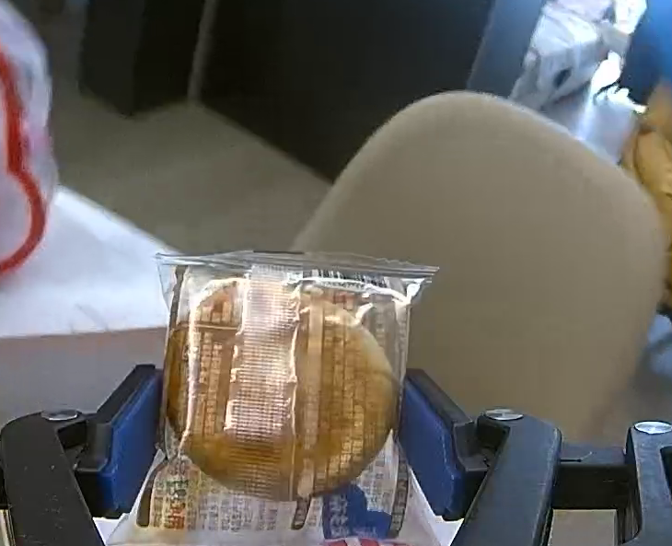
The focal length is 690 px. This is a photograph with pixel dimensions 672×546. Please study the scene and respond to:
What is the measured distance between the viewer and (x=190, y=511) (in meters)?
0.127

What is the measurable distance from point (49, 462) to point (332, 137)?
2266 millimetres

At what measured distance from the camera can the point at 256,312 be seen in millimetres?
145

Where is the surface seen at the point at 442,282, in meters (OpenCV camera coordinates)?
(0.117, 0.011, 0.752)

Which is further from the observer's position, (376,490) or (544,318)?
(544,318)

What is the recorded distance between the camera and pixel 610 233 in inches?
26.11

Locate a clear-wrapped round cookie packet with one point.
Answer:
(285, 393)

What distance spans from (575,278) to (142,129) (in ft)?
6.434

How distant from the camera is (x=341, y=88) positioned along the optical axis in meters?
2.201

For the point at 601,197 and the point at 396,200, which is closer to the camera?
the point at 601,197

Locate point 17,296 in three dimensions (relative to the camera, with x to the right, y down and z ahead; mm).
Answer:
(-224, 20, 450)

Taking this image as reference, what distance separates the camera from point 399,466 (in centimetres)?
13.4

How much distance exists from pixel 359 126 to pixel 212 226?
1.959 feet

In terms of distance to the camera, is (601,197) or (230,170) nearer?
(601,197)

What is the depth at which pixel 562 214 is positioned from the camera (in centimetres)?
68.7

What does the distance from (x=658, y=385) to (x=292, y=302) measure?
216.7cm

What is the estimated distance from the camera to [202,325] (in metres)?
0.142

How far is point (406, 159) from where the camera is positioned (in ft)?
2.506
